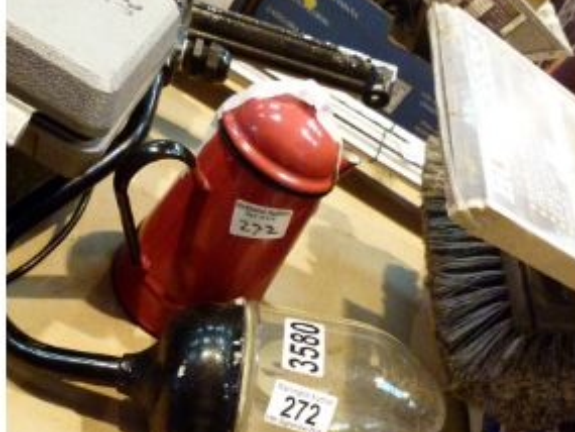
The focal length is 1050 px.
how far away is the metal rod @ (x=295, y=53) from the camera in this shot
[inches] ~39.4 inches
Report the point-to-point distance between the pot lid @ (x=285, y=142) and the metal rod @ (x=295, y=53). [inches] ~7.2 inches
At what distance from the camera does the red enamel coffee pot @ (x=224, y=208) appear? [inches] ~35.0 inches
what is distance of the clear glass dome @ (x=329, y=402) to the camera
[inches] ~35.4 inches
